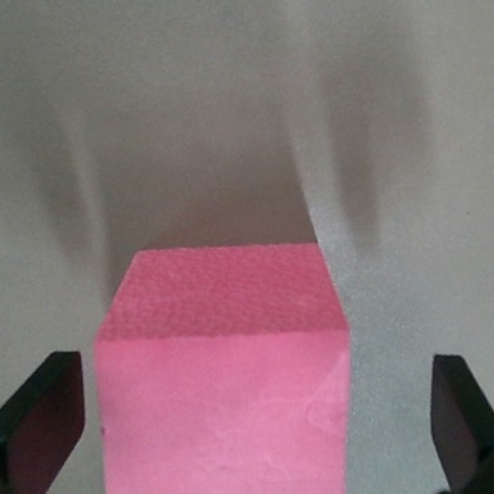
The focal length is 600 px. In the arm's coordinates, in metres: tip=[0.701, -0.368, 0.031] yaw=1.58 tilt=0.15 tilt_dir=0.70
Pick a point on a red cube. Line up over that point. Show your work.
Red cube: at (221, 381)
Spot straight below the gripper: (256, 388)
Offset right in the image ~ -0.009 m
Offset up in the image ~ 0.020 m
Image right, in the arm's axes = (cos(yaw), sin(yaw)) = (cos(1.58), sin(1.58)) = (-0.009, 1.000)
Image up, in the arm's axes = (-sin(yaw), cos(yaw)) = (-1.000, -0.009)
Move = offset right * image right + offset up * image up = -0.009 * (-0.009, 1.000) + 0.020 * (-1.000, -0.009) = (-0.020, -0.009) m
New position = tip + move = (0.701, -0.368) + (-0.020, -0.009) = (0.681, -0.377) m
Length of the move = sqrt((-0.020)**2 + (-0.009)**2) = 0.022 m
Lined up before moving (within 0.02 m)? 0.022 >= 0.02, so no
